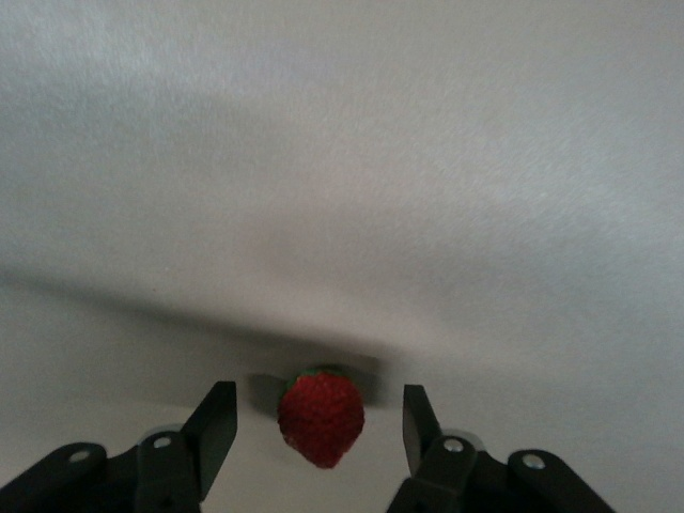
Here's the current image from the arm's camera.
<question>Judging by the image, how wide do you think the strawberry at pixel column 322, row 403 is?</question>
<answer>It's about 0.029 metres across.</answer>
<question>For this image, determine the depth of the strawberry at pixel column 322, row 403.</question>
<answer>It's about 0.140 metres away.</answer>
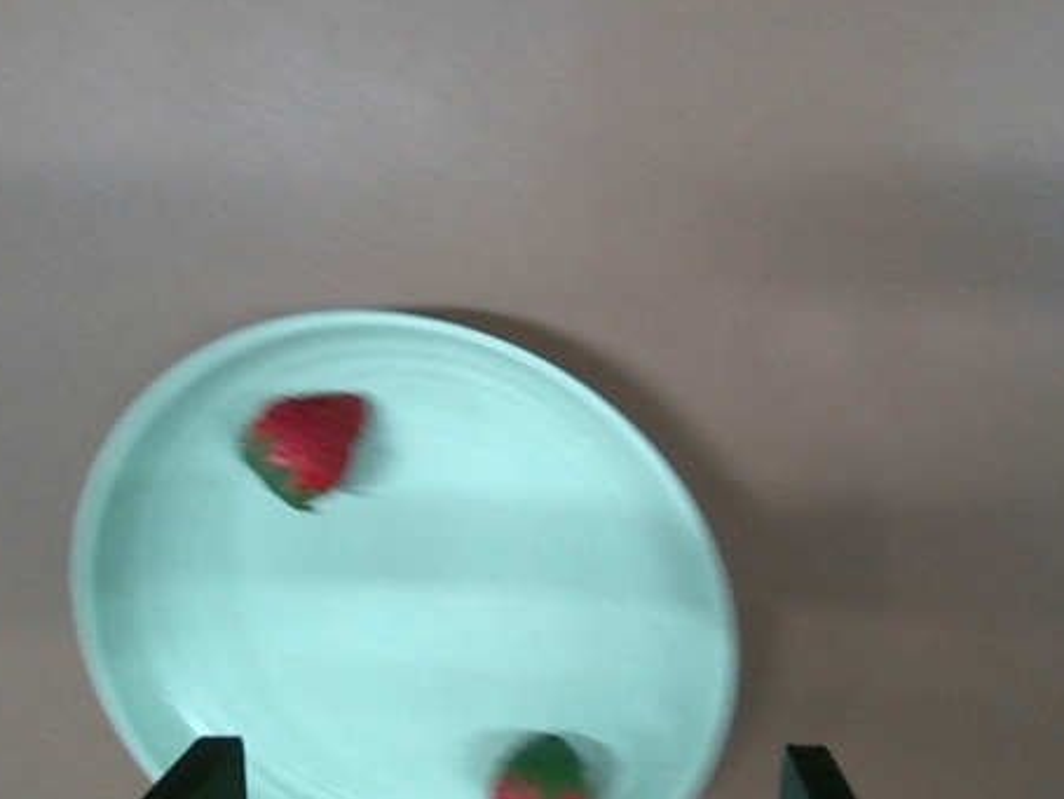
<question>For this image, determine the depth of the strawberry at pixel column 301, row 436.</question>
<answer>It's about 0.248 metres away.</answer>
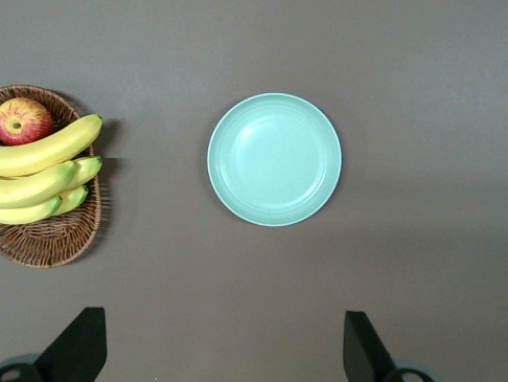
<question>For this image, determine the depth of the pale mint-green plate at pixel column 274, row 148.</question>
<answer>It's about 0.620 metres away.</answer>
